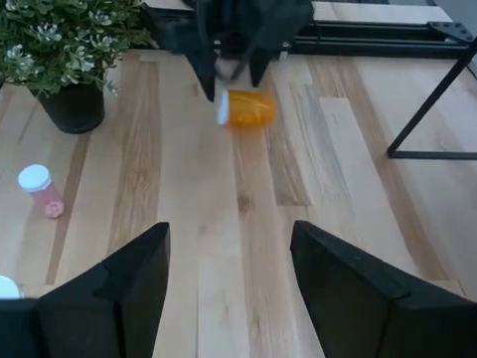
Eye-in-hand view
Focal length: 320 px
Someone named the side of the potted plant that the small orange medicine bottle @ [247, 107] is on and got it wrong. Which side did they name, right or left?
Left
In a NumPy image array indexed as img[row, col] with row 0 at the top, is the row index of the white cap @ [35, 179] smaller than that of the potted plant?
No
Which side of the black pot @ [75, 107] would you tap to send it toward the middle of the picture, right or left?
Left
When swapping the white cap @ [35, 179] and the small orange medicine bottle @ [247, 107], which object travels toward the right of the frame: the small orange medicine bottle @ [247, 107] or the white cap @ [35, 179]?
The white cap
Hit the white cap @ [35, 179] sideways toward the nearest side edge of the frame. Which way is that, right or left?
Left
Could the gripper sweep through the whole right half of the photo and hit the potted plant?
No
